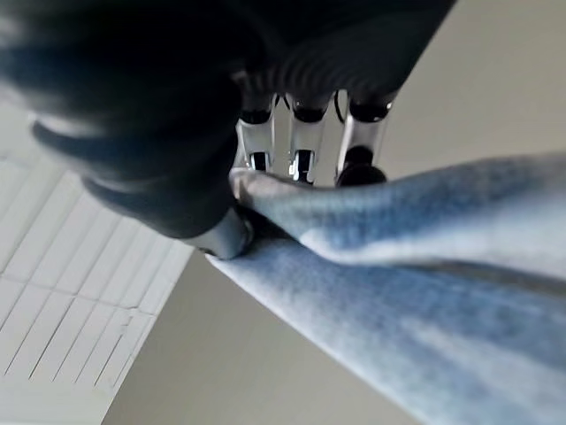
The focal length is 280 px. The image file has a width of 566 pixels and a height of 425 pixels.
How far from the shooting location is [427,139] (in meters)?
0.603

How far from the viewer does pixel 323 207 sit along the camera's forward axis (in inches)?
3.49

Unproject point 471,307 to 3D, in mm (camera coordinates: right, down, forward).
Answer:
(43, 18, 60)

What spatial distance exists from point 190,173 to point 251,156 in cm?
9.0

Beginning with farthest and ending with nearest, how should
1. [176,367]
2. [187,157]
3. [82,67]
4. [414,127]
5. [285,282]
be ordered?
[176,367], [414,127], [285,282], [187,157], [82,67]

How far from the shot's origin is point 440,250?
0.066 meters

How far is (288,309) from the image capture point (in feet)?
0.308

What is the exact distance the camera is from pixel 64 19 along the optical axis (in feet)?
0.140

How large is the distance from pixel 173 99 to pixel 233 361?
0.798m

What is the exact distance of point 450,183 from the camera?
6.7 cm

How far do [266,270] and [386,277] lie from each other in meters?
0.043

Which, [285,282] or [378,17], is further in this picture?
[285,282]

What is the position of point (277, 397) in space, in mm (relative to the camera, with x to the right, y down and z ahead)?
(17, 393, 641)

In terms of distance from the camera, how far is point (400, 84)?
0.086m

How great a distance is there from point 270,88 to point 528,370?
3.36 inches

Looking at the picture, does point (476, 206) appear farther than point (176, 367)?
No

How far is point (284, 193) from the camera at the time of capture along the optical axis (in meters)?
0.102
